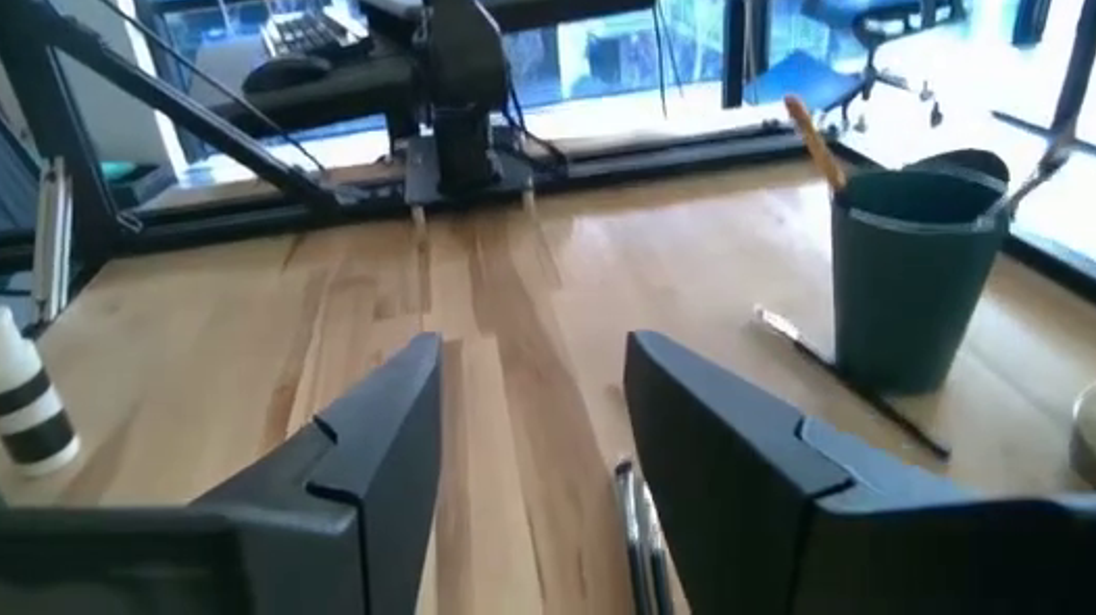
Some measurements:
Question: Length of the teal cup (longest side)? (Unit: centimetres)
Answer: Probably 12.2 centimetres.

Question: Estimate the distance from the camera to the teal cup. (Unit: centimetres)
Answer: It's 33.1 centimetres away.

